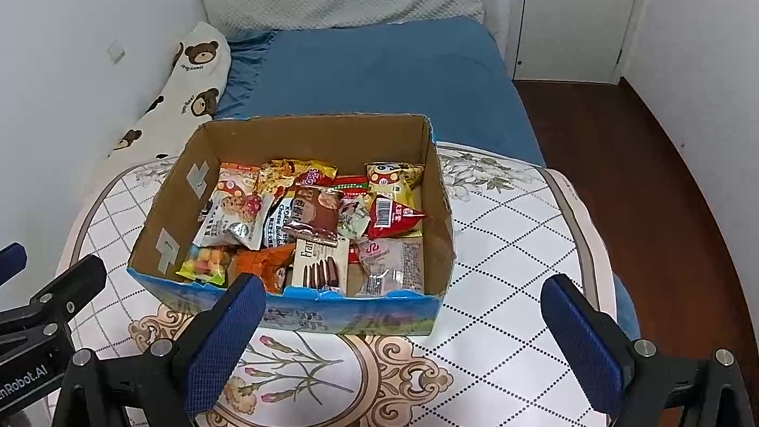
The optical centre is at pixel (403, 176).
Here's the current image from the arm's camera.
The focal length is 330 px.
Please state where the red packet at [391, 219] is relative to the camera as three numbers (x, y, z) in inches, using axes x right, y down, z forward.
[-0.5, 1.9, 15.9]
